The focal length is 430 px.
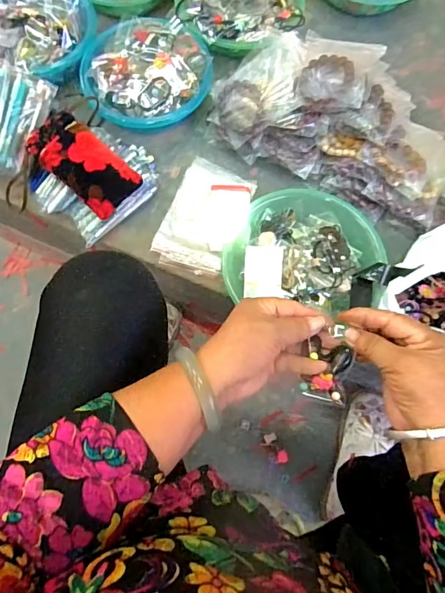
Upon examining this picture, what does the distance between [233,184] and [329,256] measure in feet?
0.687

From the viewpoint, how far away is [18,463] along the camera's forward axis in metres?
0.312

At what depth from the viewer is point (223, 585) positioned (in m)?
0.256

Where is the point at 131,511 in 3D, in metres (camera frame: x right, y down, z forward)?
(-0.071, 0.164, 0.335)

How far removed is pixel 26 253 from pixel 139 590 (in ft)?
2.564

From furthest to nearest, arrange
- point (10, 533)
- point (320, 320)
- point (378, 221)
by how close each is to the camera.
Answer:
1. point (378, 221)
2. point (320, 320)
3. point (10, 533)

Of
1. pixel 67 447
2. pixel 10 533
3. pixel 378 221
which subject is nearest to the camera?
pixel 10 533

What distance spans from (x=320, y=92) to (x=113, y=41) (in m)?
0.371

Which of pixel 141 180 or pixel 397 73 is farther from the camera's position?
pixel 397 73

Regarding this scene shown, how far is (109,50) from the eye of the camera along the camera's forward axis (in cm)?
71.0

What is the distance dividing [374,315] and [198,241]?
38.4 cm

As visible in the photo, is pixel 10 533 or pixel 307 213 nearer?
pixel 10 533

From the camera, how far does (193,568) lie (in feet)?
0.857

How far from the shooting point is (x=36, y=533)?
292 millimetres

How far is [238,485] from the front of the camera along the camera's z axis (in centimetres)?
78.9

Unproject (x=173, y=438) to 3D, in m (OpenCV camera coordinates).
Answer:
(-0.039, 0.109, 0.337)

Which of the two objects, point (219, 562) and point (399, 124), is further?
point (399, 124)

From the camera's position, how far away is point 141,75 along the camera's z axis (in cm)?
68.6

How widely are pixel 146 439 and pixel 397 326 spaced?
227 millimetres

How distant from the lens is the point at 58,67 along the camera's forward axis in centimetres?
72.9

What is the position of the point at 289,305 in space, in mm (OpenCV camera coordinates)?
(60, 7, 397)

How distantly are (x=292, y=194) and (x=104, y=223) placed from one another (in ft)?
1.008

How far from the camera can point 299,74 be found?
26.41 inches
